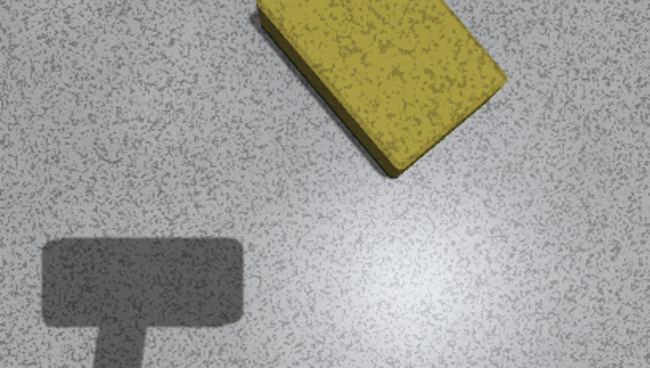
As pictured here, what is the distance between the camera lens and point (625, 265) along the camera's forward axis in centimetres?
38.8

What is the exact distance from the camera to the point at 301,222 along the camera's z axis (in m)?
0.39

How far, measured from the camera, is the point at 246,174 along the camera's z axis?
0.39 m

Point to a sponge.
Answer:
(378, 43)

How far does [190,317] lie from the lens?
1.261 feet

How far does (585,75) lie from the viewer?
396 millimetres

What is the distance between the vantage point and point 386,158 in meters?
0.36

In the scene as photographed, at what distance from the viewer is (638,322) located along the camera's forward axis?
1.264ft

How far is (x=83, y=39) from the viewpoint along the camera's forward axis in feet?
1.30
